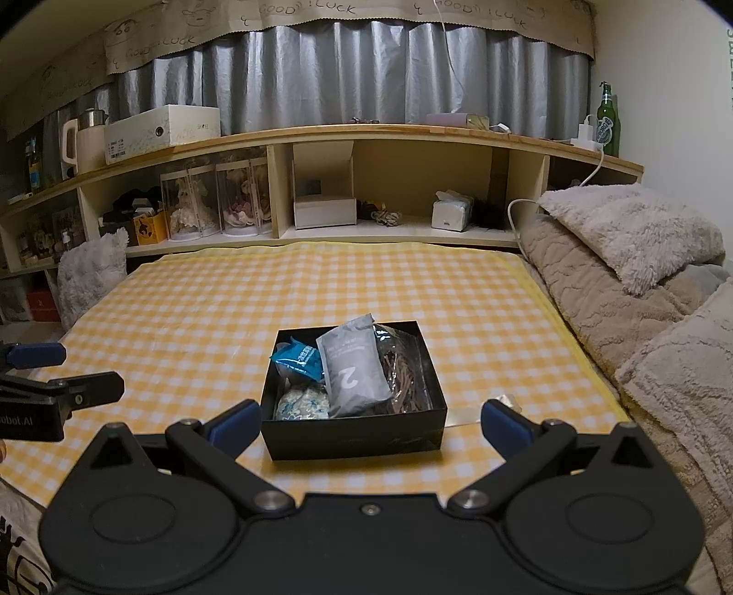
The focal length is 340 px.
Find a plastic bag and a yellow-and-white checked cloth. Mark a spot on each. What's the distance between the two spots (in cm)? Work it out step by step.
Plastic bag: pixel (352, 366), depth: about 37.9 cm
Yellow-and-white checked cloth: pixel (189, 329), depth: about 56.0 cm
Gap in the image plane: about 31.7 cm
Depth gap = 56.0 - 37.9 = 18.1 cm
Distance = sqrt(gap in the image plane^2 + depth gap^2) = sqrt(31.7^2 + 18.1^2) = 36.5 cm
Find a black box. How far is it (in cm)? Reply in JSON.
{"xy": [401, 432], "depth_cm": 34.5}
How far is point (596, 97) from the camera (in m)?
0.84
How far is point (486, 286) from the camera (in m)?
0.69
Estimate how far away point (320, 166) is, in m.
0.91
